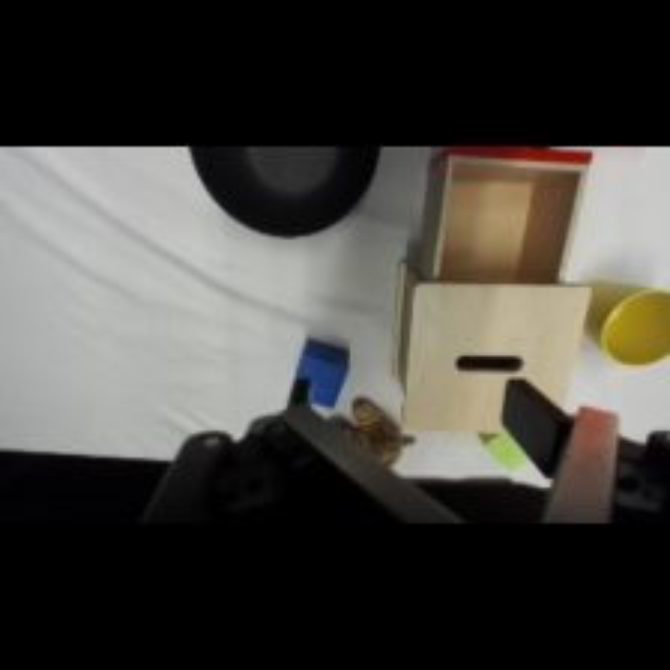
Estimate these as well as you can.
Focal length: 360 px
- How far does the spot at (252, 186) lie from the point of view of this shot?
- 38.8 cm
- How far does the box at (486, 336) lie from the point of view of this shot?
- 33.2 cm
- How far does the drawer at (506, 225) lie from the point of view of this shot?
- 39.1 cm
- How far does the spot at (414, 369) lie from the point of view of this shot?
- 34.8 cm
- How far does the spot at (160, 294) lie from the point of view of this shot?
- 44.8 cm
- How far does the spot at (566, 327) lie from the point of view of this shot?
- 32.6 cm
